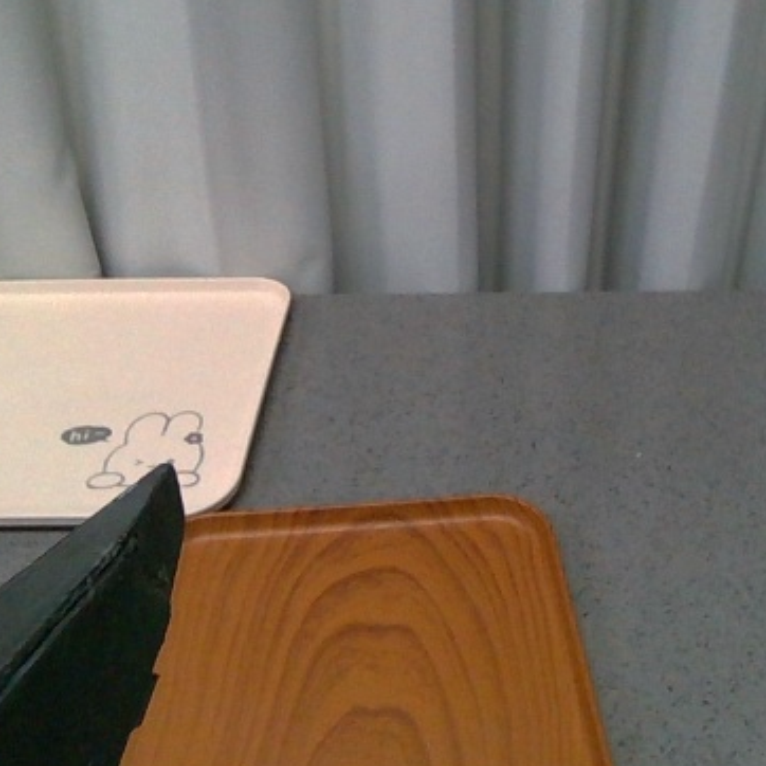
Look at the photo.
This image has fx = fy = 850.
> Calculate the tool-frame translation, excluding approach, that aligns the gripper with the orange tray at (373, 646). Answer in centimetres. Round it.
4 cm to the left; 28 cm down
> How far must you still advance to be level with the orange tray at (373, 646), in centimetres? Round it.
19 cm
